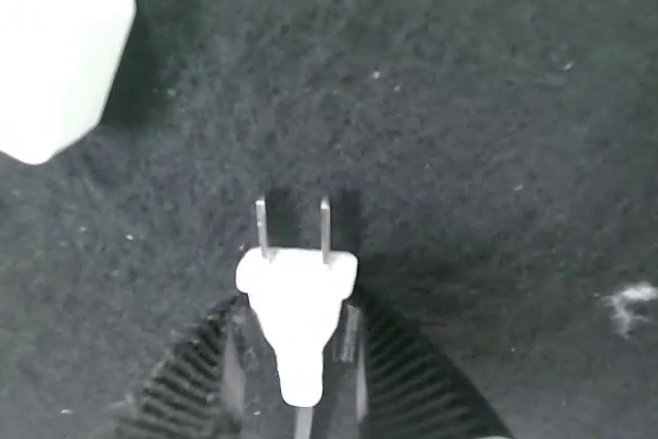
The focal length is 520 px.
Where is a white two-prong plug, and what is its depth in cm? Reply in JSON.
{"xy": [297, 287], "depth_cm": 11.1}
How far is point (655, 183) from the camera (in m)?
0.099
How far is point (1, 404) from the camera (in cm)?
15.4
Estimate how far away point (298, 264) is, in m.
0.111
